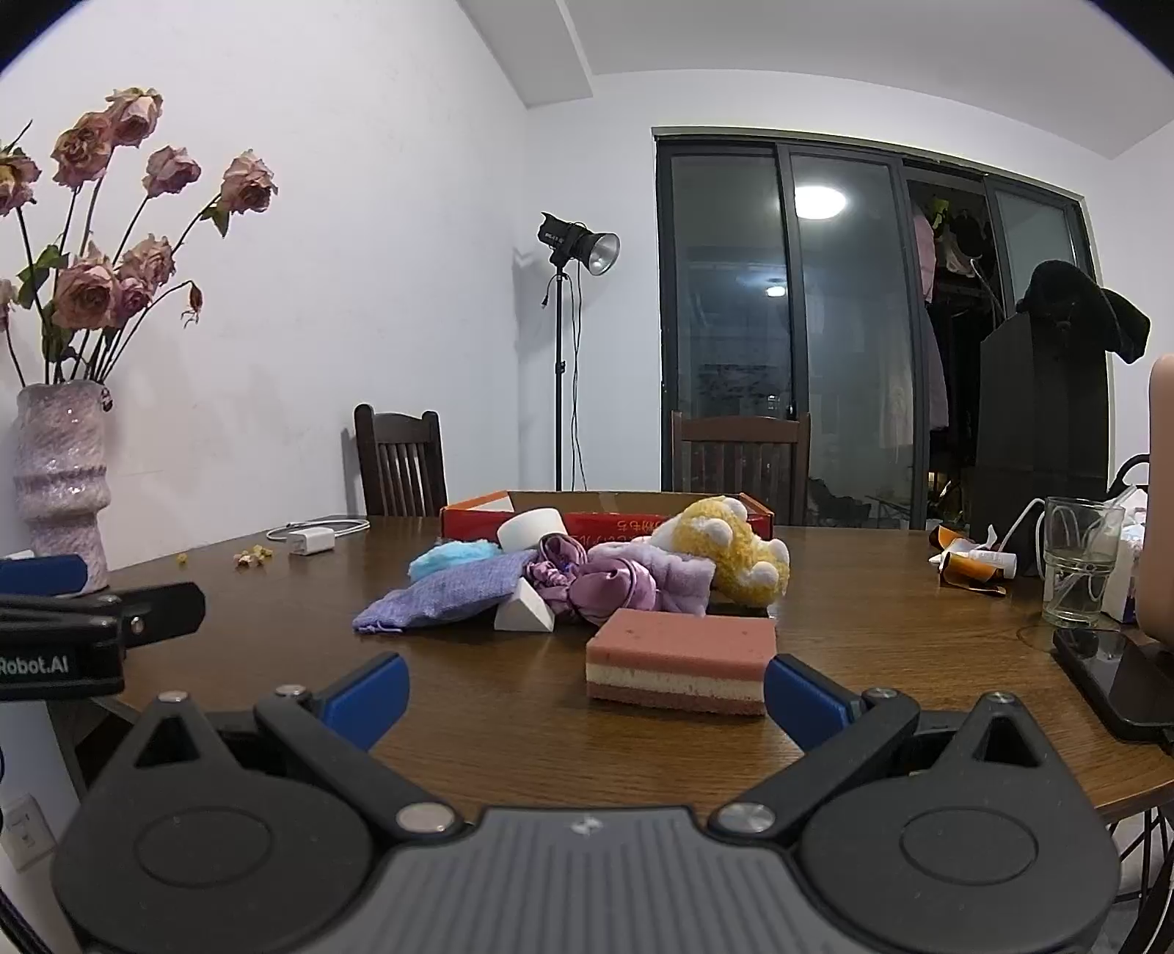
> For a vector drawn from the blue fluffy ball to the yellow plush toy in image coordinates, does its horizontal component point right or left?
right
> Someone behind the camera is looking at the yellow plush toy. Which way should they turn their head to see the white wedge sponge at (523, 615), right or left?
left
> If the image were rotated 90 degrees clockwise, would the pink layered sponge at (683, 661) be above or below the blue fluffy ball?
below
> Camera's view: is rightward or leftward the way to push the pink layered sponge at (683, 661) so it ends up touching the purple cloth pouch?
leftward
